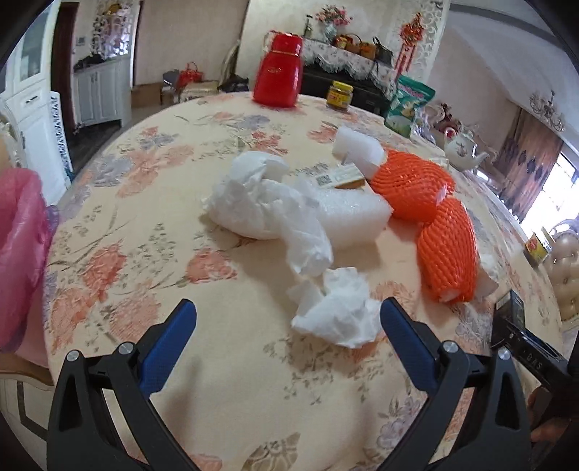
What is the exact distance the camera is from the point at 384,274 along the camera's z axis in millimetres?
205

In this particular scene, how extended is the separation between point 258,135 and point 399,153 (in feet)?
0.82

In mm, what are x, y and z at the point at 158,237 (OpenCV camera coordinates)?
(-118, -1, 178)

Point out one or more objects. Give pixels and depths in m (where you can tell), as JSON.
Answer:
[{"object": "crumpled white tissue", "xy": [338, 312], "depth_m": 0.130}, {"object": "red thermos", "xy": [278, 71], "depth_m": 0.494}, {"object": "green snack bag", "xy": [407, 105], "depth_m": 0.643}, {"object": "pink bag-lined bin", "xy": [20, 254]}, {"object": "white plastic bag", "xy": [261, 203], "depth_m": 0.159}, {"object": "yellow-lidded jar", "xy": [339, 95], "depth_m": 0.673}]

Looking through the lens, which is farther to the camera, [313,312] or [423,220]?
[423,220]

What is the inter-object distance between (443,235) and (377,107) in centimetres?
276.0

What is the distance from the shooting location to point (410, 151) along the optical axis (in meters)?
0.58

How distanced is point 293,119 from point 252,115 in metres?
0.10

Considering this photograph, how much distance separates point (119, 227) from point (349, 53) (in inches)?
107.78

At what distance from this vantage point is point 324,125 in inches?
20.60

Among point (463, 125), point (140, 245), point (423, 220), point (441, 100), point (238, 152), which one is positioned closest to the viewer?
point (140, 245)

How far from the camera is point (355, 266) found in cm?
20.5

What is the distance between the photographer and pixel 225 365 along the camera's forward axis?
0.399ft

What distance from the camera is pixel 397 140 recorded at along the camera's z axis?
2.066 ft

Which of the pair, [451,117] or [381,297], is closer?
[381,297]

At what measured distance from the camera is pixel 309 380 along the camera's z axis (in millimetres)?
126

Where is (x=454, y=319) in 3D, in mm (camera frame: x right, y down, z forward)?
(179, 87, 180)

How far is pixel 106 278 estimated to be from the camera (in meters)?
0.14
